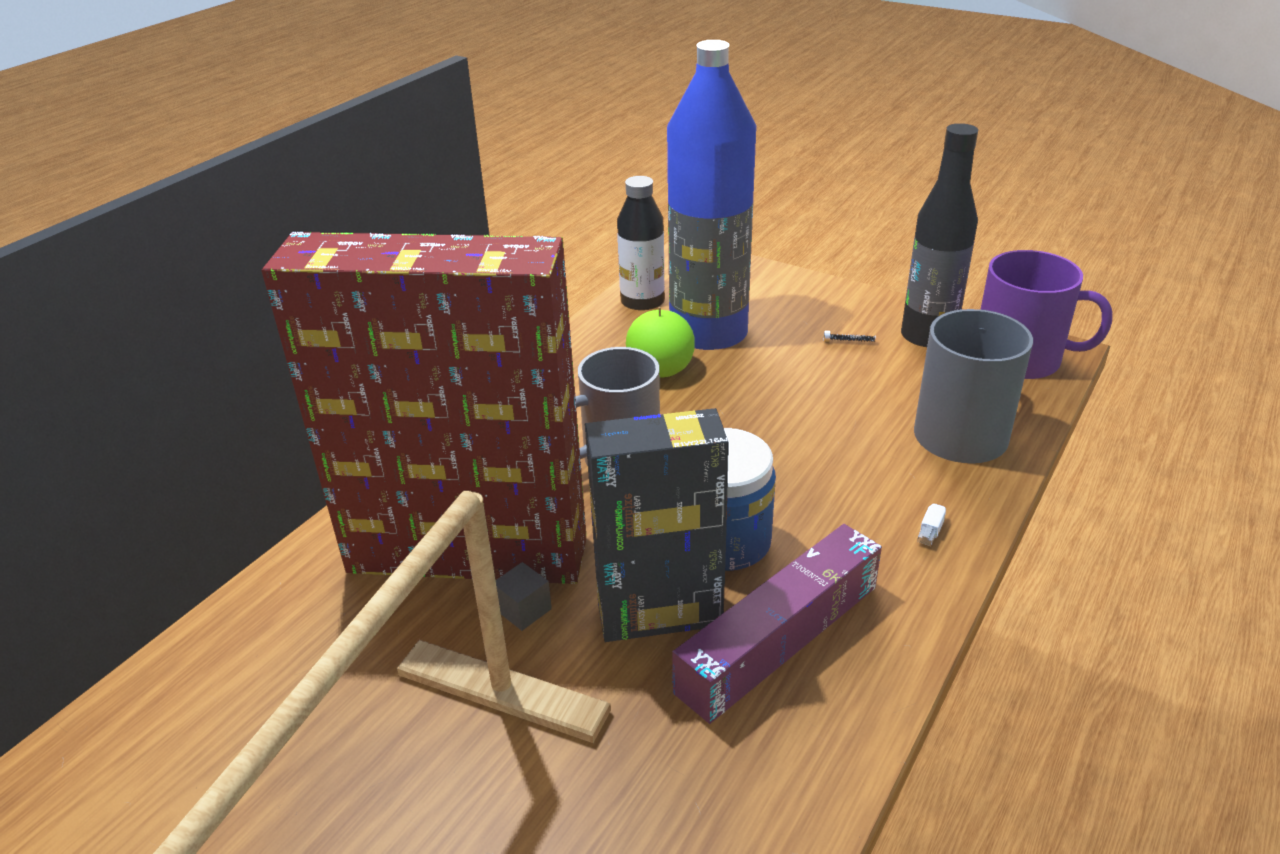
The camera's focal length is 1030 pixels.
**What's the range from the camera to the bolt located at <848, 337>?
(a) 111 centimeters
(b) 18 centimeters
(c) 33 centimeters
(d) 61 centimeters**
a

**What distance separates the spot at pixel <479, 447> from the camera?
(a) 134 centimeters
(b) 236 centimeters
(c) 76 centimeters**
c

**Which would the camera see as farther away: the plug located at <931, 524> or the mug located at <1042, 306>?
(a) the mug
(b) the plug**
a

